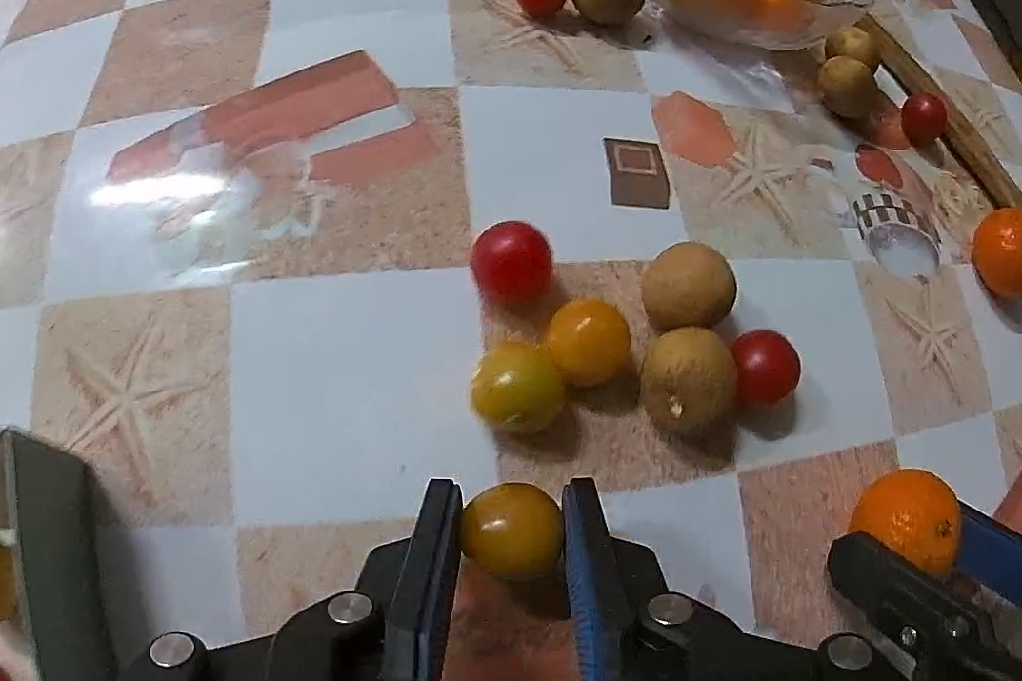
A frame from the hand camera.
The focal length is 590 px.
For the longest reach from an image edge to the brown fruit at (689, 379), should the arm enter from the left or right edge?
[1] left [2] right
Answer: [1] left
Sliding the camera sideways to centre the brown fruit at (689, 379), which way should it move, left or right?
[1] left [2] right
Answer: [2] right
In top-left-origin pixel coordinates, would checking whether the y of the brown fruit at (689, 379) is below the y of the red tomato at (509, 259) numerically return true?
[1] no [2] yes
Answer: [1] no
